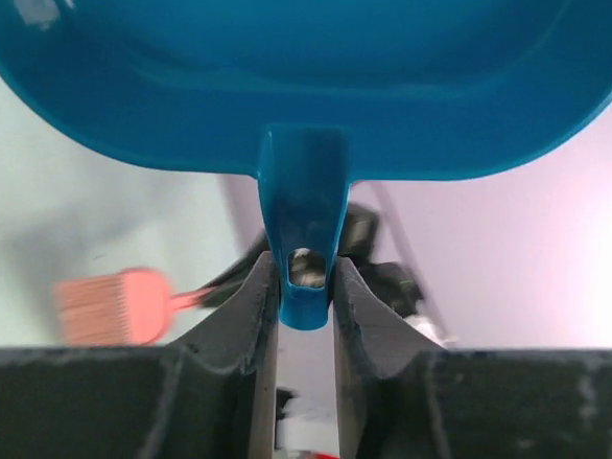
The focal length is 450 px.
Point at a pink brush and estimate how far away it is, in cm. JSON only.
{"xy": [119, 307], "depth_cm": 47.3}
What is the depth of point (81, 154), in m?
0.58
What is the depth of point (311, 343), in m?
1.01
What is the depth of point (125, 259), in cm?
62.2
